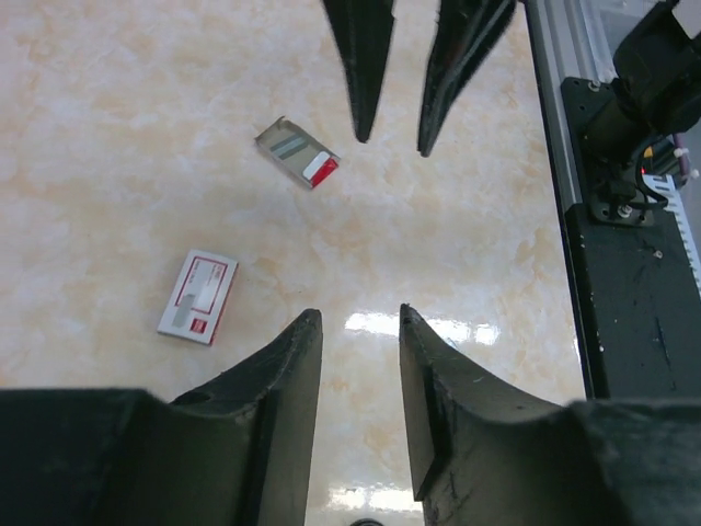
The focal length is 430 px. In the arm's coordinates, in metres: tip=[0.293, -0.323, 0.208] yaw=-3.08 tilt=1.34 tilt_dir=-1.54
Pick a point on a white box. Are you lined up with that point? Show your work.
White box: at (200, 293)
Going straight down, the gripper lands at: (329, 402)
Offset right in the image ≈ -0.101 m
Offset up in the image ≈ 0.074 m
Image right, in the arm's axes = (cos(yaw), sin(yaw)) = (cos(-3.08), sin(-3.08)) = (-0.998, -0.062)
Image up, in the arm's axes = (-sin(yaw), cos(yaw)) = (0.062, -0.998)
Move = offset right × image right + offset up × image up = -0.101 × (-0.998, -0.062) + 0.074 × (0.062, -0.998) = (0.105, -0.068) m
Target = tip + move = (0.293, -0.323) + (0.105, -0.068) = (0.398, -0.391) m
Distance to move = √(0.105² + (-0.068)²) = 0.125 m
Lined up (within 0.02 m)? 0.125 ≥ 0.02, so no
